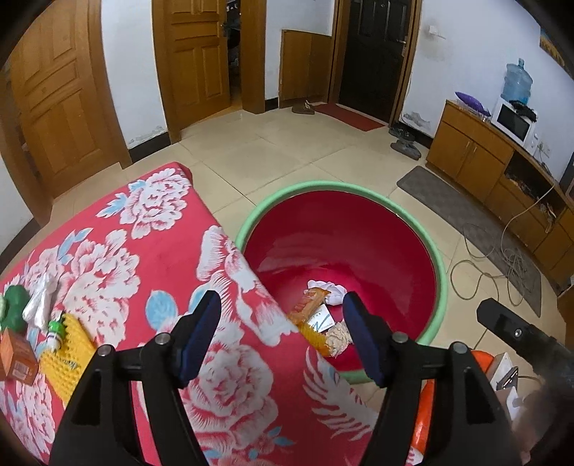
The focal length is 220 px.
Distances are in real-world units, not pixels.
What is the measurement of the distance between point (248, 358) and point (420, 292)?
218 mm

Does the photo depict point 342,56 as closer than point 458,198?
No

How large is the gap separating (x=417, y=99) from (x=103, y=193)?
9.094 ft

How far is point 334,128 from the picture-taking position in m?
1.745

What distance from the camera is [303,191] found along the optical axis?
0.285 metres

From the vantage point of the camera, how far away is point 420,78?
53.49 inches

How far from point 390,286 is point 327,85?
268.1 cm

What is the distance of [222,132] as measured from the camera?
1.630 metres

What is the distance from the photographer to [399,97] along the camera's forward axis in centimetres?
166.2

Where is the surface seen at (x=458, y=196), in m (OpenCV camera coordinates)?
(1.266, -0.300, 1.224)

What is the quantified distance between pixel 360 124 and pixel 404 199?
1183 mm

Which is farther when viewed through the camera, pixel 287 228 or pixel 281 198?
pixel 287 228

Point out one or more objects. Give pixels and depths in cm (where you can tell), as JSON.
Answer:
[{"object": "blue water jug", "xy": [517, 81]}, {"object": "white microwave", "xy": [512, 124]}, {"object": "floral-covered counter", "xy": [144, 258], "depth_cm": 19.8}, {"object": "red mat", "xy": [350, 115], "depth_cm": 204.8}]

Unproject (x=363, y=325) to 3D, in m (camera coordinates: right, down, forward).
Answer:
(0.034, 0.038, 0.085)

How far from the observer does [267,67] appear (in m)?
1.617

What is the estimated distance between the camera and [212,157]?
1.368 meters

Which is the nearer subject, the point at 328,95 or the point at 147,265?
the point at 147,265

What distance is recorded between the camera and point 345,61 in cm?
190.3
